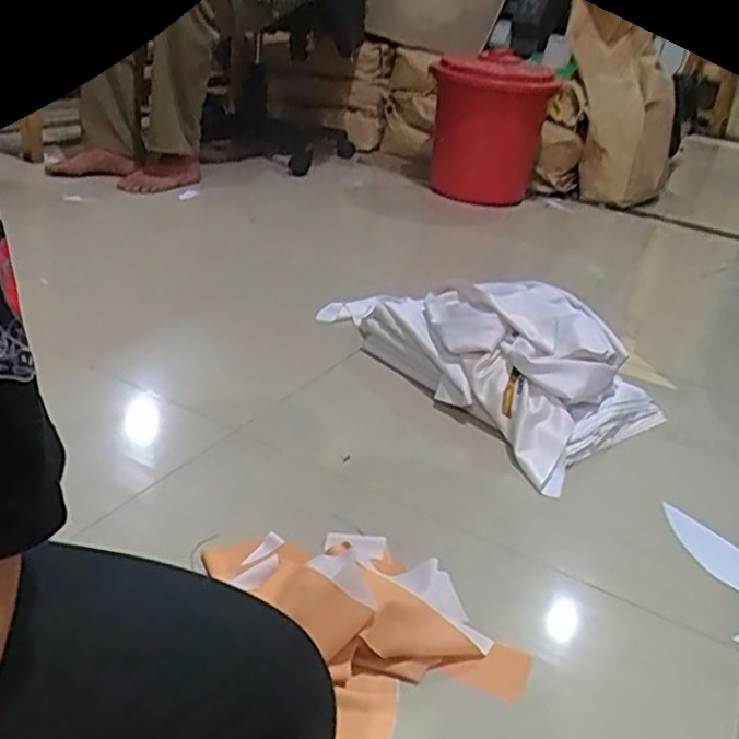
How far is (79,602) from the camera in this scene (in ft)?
1.33

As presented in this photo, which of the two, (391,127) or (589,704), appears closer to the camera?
(589,704)

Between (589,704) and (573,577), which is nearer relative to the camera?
(589,704)

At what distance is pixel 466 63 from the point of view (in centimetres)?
176.1

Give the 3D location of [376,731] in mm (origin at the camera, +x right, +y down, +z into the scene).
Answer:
(6, 282, 572)

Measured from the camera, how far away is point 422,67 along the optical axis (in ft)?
6.17

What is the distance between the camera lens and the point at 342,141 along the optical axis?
2.15 meters

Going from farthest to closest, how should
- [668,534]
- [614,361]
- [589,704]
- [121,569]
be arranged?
[614,361] > [668,534] > [589,704] > [121,569]

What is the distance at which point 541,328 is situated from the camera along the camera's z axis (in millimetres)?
975

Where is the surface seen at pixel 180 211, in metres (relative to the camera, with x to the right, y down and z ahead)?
(-0.443, -0.371, 1.723)

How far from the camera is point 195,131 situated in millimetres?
1665

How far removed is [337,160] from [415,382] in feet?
4.18

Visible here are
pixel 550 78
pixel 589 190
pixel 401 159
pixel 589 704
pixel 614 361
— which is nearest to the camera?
pixel 589 704

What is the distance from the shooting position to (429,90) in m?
1.86

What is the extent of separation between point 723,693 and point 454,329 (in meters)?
0.53

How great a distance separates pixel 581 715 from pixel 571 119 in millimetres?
1534

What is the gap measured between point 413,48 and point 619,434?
50.78 inches

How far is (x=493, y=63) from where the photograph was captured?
1.74m

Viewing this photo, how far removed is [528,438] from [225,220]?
3.439 feet

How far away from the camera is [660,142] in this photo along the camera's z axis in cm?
178.1

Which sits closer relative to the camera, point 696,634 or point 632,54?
point 696,634

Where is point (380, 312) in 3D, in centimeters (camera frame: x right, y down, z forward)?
(1.7, -8.6, 110.1)

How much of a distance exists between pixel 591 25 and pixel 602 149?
312 millimetres
